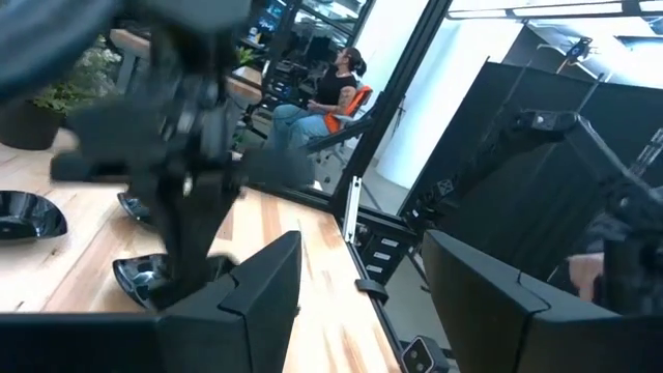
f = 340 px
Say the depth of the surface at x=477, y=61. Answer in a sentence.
The distance from the camera to the surface at x=477, y=61 is 353.1 centimeters.

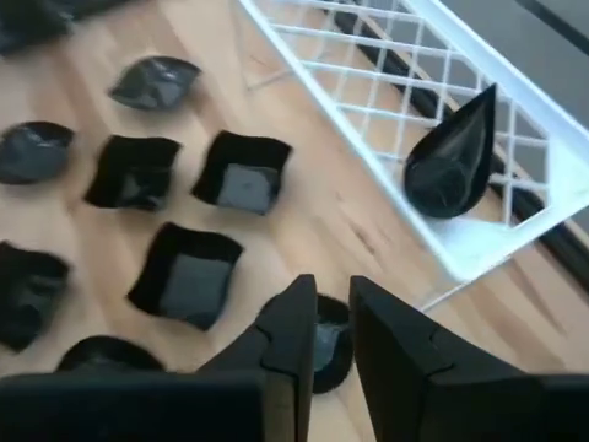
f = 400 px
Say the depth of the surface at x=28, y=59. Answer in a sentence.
The distance from the camera to the surface at x=28, y=59 is 51.2 centimeters.

